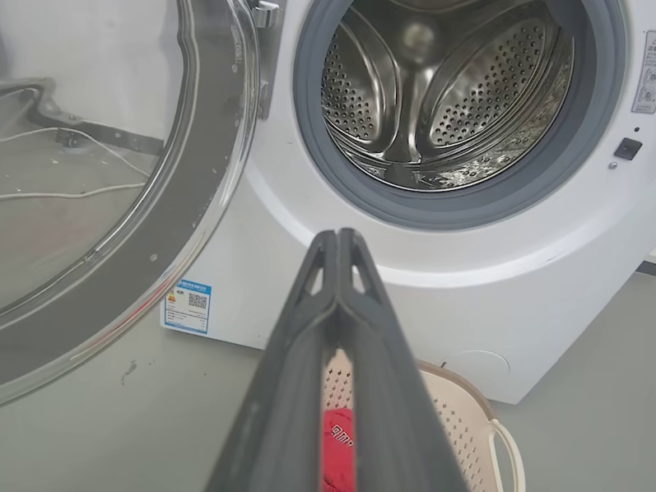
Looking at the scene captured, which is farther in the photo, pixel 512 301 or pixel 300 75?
pixel 512 301

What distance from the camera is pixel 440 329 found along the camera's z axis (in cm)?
59.5

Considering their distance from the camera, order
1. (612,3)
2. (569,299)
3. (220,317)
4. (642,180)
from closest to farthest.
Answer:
(612,3)
(642,180)
(569,299)
(220,317)

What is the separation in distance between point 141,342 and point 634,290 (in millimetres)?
1219

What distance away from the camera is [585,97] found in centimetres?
40.5

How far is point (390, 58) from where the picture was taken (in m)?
0.736

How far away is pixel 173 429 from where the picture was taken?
581mm

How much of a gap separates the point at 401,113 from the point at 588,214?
435 mm

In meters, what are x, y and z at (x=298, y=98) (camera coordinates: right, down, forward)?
(-0.033, -0.159, 0.431)

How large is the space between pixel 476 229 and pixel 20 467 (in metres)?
0.629

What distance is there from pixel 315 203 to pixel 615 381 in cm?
75.9

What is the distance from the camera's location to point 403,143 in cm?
83.7

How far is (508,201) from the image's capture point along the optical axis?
0.480 metres

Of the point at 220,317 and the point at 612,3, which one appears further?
the point at 220,317

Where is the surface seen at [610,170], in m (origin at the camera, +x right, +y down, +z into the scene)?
(0.320, -0.085, 0.440)

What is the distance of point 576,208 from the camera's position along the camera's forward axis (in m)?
0.473

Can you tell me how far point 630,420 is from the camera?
29.48 inches
